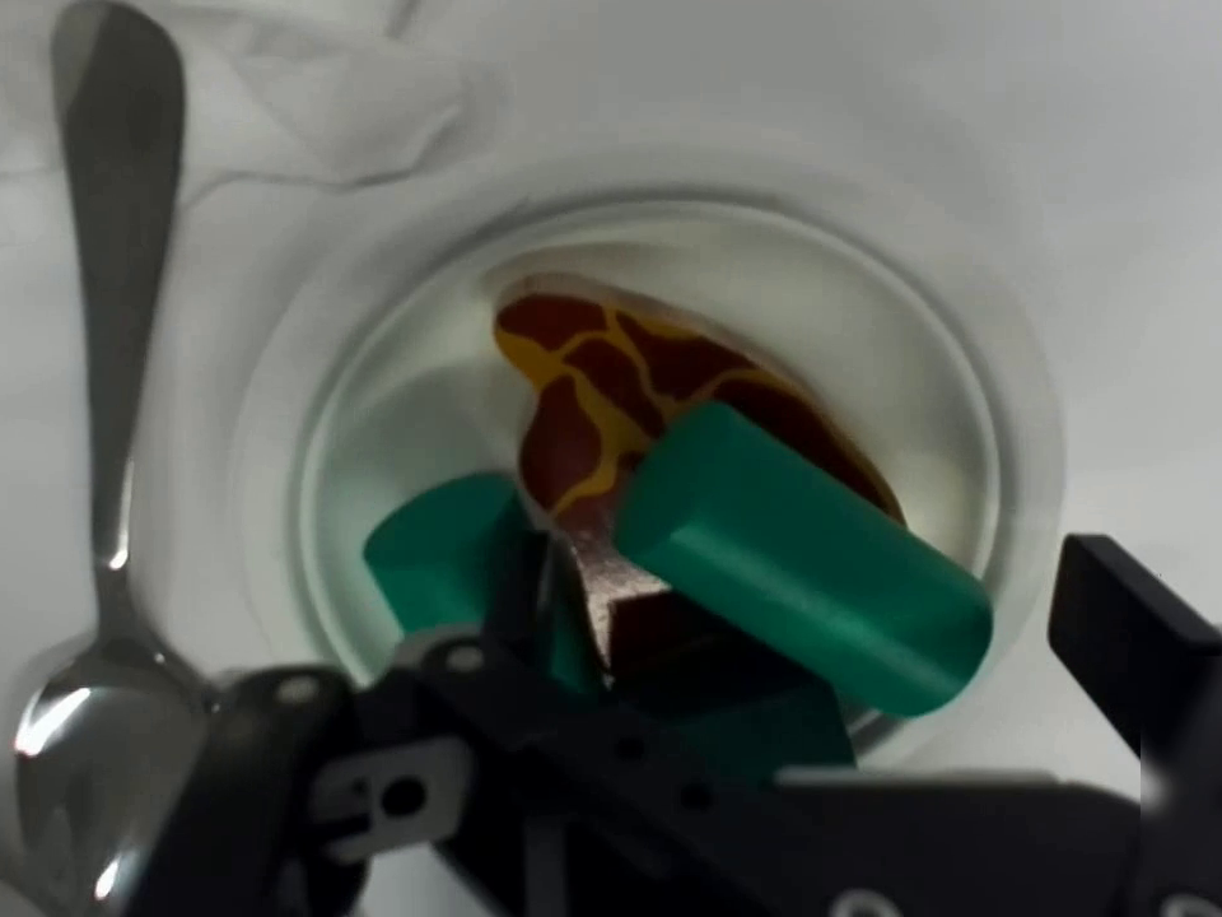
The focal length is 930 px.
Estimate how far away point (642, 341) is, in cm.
15.6
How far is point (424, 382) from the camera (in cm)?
16.7
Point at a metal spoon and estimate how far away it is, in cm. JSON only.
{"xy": [112, 727], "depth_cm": 18.9}
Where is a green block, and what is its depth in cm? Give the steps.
Location: (746, 526)
Edges: (646, 460), (968, 681)
Size in the image = sqrt((968 - 646)^2 + (681 - 460)^2) = 391 px
Physical size ≈ 6.4 cm
Distance from the camera = focal length * physical size / size in the image = 930 * 6.4 / 391 = 15.2 cm
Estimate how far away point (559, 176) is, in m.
0.15
